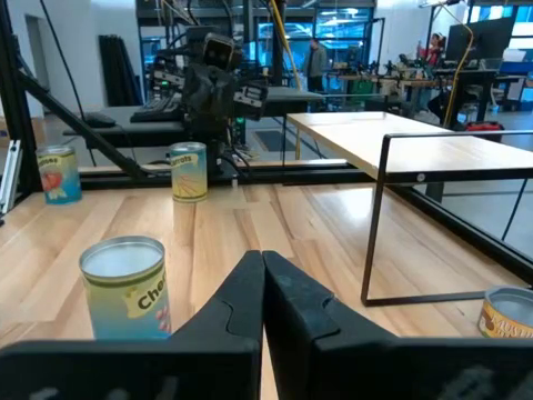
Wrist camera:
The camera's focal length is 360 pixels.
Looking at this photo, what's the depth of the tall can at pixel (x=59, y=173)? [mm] Maybe 644 millimeters.
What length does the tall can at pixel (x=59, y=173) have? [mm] 106 millimeters, roughly.
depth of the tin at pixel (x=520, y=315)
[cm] Depth: 32.3 centimeters.
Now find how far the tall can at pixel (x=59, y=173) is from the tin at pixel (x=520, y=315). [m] Close to 0.674 meters.
